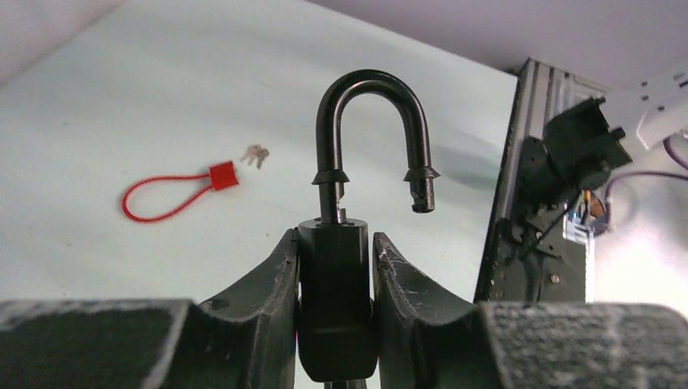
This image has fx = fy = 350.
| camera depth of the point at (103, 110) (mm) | 492 |
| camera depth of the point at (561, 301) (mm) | 426 |
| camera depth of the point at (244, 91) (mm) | 543 |
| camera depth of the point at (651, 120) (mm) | 352 |
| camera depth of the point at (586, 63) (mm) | 644 |
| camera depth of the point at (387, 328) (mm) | 86 |
